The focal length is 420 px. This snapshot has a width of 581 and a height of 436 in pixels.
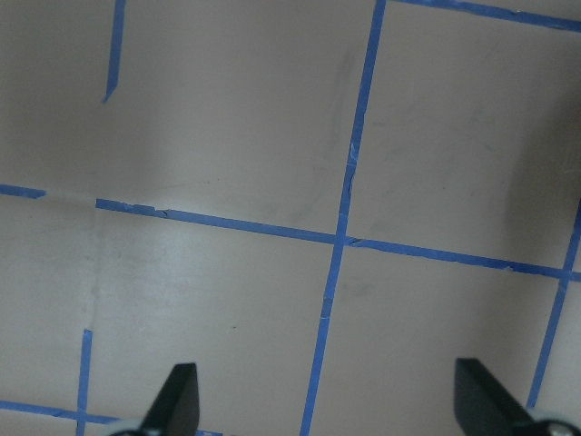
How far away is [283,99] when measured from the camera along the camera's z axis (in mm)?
405

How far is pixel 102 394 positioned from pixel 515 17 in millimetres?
565

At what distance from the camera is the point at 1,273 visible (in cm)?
43.6

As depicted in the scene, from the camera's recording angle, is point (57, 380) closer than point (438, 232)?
No

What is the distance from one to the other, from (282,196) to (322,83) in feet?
0.378

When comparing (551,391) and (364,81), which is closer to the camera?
(364,81)

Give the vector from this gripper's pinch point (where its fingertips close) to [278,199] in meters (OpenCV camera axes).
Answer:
(-0.026, -0.076, 0.260)

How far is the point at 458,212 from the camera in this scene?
0.421m

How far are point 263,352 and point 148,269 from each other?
0.148 meters

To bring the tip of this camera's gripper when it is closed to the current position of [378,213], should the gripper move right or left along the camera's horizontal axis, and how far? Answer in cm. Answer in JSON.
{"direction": "right", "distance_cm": 7.4}

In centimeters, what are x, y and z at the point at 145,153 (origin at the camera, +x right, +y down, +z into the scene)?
(-14.4, -6.4, 41.4)

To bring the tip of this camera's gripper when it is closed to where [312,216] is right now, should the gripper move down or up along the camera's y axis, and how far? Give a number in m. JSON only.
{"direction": "up", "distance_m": 0.059}

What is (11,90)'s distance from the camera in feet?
1.335

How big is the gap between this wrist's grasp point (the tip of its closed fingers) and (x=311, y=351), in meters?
0.297

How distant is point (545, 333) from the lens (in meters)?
0.440

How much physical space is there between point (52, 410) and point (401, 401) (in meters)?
0.380

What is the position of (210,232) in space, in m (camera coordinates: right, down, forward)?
(-0.083, 0.014, 0.426)

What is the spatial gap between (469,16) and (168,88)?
0.957 ft

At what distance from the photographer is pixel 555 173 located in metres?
0.414

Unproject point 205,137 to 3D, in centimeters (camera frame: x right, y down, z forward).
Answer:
(-8.5, -7.8, 41.2)

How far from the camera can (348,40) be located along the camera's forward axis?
0.396 m

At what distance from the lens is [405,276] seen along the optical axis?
432 millimetres

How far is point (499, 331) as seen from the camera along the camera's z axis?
1.445ft

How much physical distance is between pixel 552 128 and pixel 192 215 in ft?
1.187
